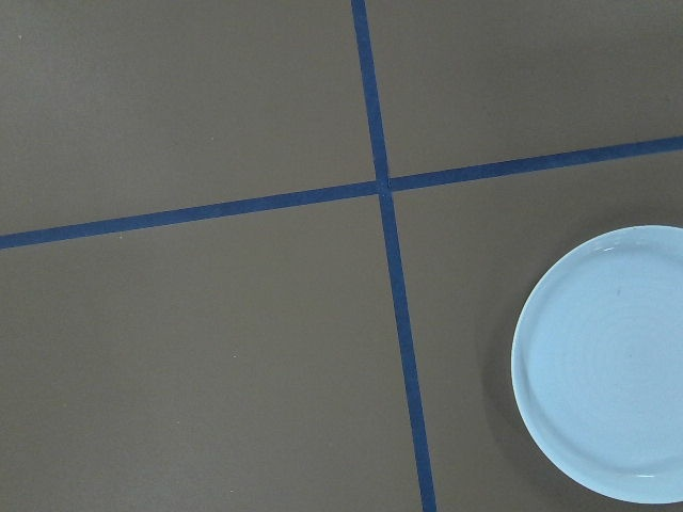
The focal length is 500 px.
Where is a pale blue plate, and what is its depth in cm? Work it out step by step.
Pixel: (608, 363)
Edge pixels: (597, 237), (597, 492)
Size in pixels = 492 - 237 = 255 px
Actual size ~ 17.6 cm
Distance from the camera = focal length * actual size / size in pixels = 500 * 17.6 / 255 = 34.5 cm
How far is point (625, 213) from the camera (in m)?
0.357
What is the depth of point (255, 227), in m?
0.372
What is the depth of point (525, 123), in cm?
36.1
